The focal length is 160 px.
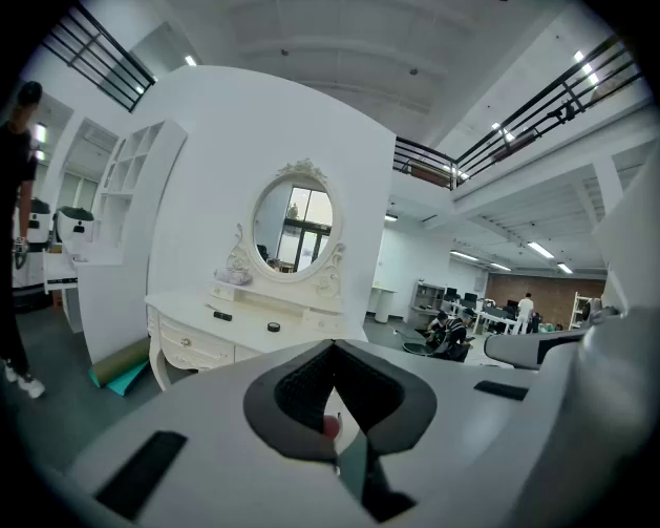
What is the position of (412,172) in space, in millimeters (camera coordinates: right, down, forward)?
(1517, -1681, 2475)

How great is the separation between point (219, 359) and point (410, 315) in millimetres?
3941

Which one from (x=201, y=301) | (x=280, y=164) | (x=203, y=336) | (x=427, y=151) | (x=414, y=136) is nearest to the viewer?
(x=203, y=336)

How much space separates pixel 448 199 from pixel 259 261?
10.500 feet

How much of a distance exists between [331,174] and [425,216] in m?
3.13

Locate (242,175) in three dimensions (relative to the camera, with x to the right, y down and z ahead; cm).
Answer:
(-53.2, -53.7, 82.5)

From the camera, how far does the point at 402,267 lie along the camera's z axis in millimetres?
3574

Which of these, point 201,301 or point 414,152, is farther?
point 414,152

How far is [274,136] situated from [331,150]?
38.3 cm

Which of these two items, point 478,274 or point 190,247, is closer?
point 190,247

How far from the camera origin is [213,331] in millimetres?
437

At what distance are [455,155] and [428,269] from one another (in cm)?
299.8

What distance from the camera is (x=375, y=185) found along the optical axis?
86.2cm

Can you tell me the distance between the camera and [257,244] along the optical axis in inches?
34.28

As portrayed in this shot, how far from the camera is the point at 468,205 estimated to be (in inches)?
79.04

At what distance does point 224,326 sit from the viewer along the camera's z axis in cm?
48.1

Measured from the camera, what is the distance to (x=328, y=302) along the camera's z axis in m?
0.81

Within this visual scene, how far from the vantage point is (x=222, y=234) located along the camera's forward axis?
2.724 ft

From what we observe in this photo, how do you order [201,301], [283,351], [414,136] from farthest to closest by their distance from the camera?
[414,136], [201,301], [283,351]

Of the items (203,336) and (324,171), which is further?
(324,171)

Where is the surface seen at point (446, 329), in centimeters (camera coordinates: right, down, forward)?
(164.6, 92.7, 185.4)

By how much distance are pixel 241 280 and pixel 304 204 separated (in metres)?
0.54

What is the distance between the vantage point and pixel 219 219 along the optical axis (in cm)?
83.1
